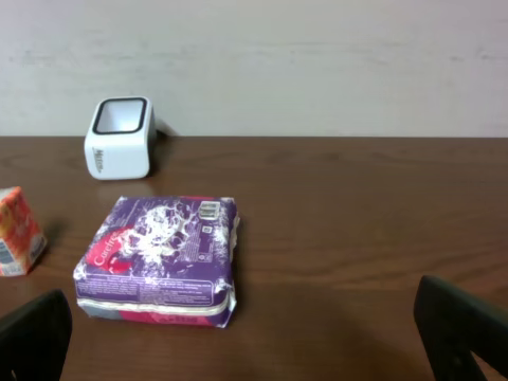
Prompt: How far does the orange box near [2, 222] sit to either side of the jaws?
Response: left 20.9 cm

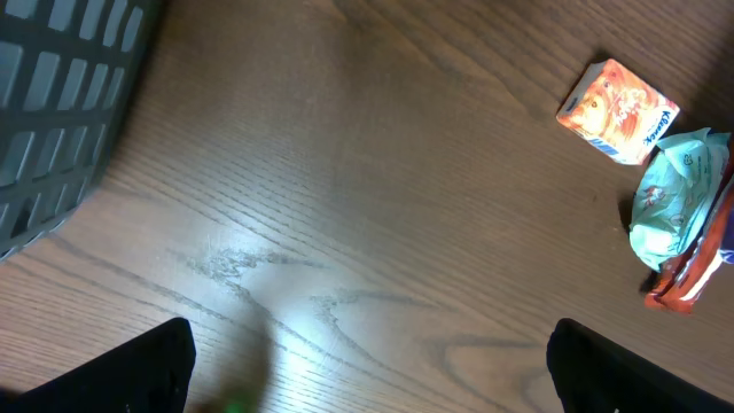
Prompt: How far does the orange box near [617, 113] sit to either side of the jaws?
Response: right 19.0 cm

